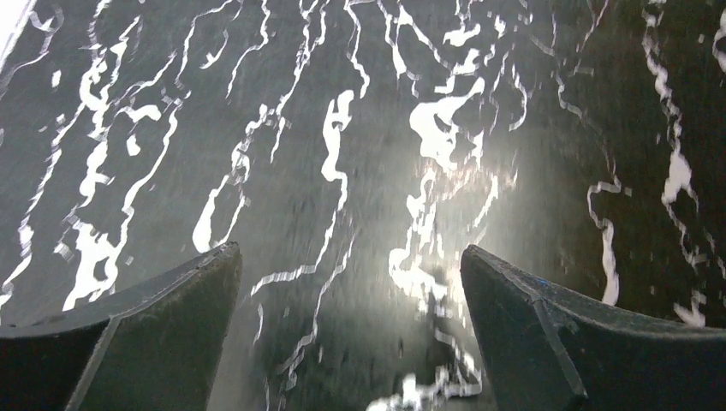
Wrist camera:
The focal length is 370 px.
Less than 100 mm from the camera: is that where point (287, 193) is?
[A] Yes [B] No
B
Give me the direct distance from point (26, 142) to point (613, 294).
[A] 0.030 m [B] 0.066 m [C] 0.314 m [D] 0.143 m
C
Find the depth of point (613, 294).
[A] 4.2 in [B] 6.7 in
B
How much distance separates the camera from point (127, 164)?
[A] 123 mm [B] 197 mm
B
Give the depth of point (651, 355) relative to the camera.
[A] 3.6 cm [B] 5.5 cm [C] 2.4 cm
B
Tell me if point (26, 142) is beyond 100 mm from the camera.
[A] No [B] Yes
B
